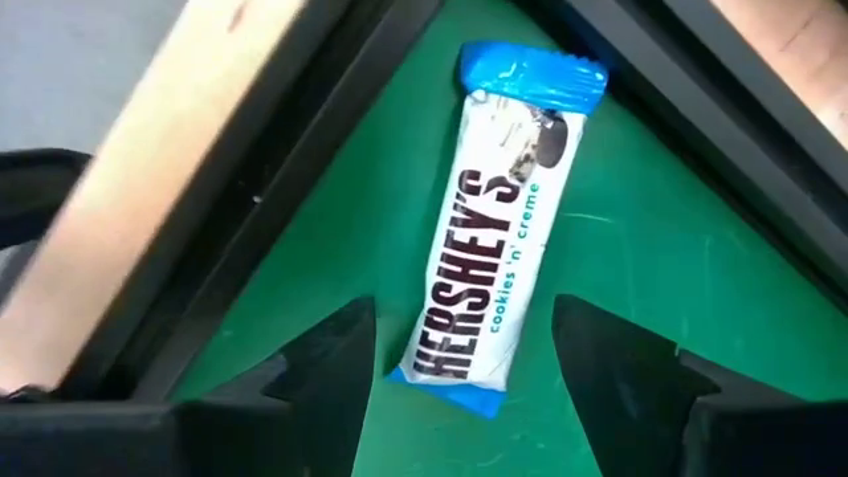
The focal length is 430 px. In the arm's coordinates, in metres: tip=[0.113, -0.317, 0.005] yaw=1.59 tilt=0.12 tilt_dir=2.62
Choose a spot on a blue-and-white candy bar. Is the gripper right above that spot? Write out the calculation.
Blue-and-white candy bar: pixel (497, 270)
Going straight down, the gripper lands at: (473, 311)
Gap right in the image ≈ 0.006 m
Gap up in the image ≈ 0.011 m
Image right, in the arm's axes = (cos(yaw), sin(yaw)) = (cos(1.59), sin(1.59)) = (-0.019, 1.000)
Image up, in the arm's axes = (-sin(yaw), cos(yaw)) = (-1.000, -0.019)
Move = gap right × image right + gap up × image up = 0.006 × (-0.019, 1.000) + 0.011 × (-1.000, -0.019) = (-0.011, 0.006) m
Goal = tip + move = (0.113, -0.317) + (-0.011, 0.006) = (0.102, -0.311) m
Length of the move = √((-0.011)² + 0.006²) = 0.013 m
Lined up (within 0.02 m)? 0.013 < 0.02, so yes
